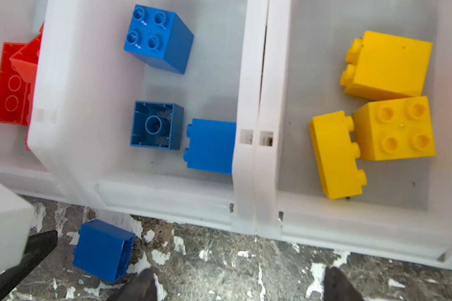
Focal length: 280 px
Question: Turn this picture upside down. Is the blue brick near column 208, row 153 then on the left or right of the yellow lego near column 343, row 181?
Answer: right

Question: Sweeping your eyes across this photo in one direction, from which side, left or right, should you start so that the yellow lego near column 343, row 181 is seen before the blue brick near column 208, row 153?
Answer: right

